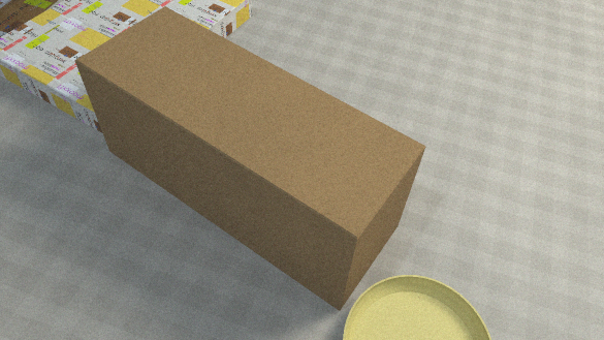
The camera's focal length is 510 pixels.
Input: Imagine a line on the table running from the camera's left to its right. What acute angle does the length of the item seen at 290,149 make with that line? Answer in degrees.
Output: 36
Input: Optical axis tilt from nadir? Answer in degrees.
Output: 37
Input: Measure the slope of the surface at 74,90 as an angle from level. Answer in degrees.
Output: 0
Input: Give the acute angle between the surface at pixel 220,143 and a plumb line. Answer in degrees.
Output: 89
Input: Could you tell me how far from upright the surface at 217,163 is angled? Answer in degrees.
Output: 0
